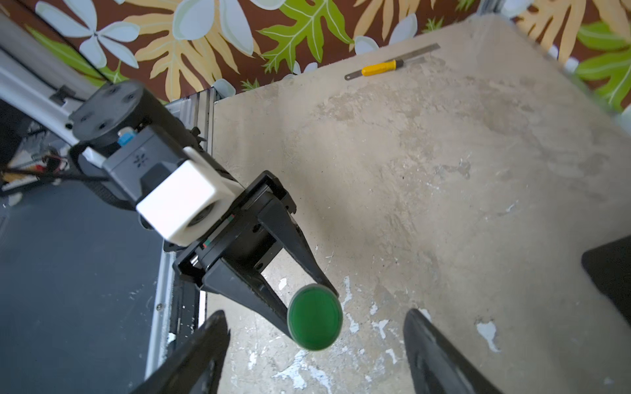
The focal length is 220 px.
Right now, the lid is 0.04 m from the gripper tips.
